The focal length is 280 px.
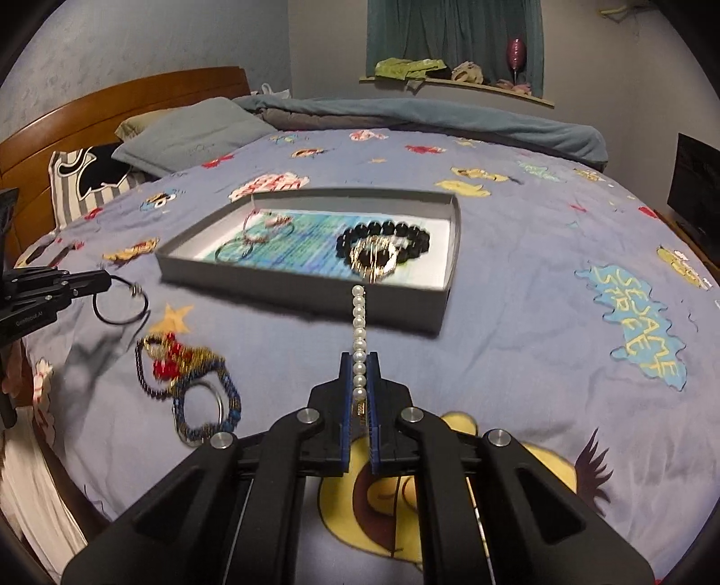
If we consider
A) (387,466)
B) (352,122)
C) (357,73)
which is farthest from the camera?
(357,73)

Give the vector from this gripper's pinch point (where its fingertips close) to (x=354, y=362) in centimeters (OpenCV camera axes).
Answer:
(-0.2, -0.8, -1.3)

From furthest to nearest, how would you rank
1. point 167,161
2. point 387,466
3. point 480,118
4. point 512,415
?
point 480,118 → point 167,161 → point 512,415 → point 387,466

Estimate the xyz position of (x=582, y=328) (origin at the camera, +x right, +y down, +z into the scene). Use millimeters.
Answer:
(179, 26, 163)

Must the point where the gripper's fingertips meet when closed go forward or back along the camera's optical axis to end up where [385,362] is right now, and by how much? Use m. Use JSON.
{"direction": "forward", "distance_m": 0.030}

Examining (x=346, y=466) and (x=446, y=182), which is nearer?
(x=346, y=466)

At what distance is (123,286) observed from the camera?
24.9cm

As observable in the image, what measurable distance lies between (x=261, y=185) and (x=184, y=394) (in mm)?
452

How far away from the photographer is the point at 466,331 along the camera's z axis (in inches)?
6.83

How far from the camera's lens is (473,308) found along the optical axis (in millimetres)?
190

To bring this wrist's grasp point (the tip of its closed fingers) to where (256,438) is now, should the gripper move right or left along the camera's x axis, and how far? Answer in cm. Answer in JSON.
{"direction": "left", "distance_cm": 3.1}

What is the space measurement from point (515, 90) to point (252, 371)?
264.2 centimetres

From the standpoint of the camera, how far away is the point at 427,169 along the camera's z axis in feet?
1.701

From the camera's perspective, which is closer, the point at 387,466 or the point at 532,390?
the point at 387,466

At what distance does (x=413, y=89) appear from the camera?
1.757 m

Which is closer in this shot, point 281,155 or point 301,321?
point 301,321

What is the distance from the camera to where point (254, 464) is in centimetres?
6.2

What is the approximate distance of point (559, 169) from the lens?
0.611 meters

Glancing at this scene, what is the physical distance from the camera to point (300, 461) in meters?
0.063

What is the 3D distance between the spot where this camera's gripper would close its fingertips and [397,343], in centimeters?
4.7

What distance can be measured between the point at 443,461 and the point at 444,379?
0.295ft

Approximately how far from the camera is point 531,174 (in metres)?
0.526

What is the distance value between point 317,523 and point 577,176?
0.948 metres

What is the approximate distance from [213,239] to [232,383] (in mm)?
235

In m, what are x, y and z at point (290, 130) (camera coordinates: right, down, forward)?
(-0.317, -0.799, 1.146)

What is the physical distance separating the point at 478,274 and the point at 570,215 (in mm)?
292

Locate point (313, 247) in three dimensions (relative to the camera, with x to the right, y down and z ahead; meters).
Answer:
(-0.045, -0.050, 0.283)
